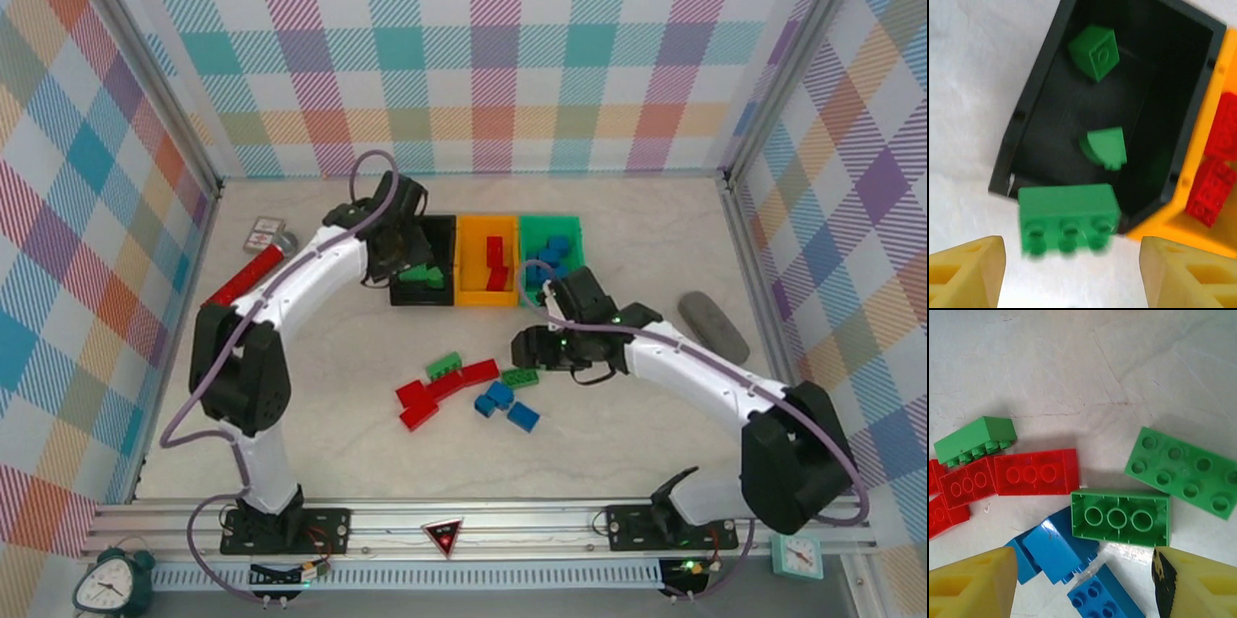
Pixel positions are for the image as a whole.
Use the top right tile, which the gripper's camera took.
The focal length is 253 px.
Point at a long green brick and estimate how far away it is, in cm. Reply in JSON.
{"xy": [1067, 219], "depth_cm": 9.5}
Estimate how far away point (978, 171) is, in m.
0.219
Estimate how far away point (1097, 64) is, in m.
0.219
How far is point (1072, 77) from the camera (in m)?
0.237
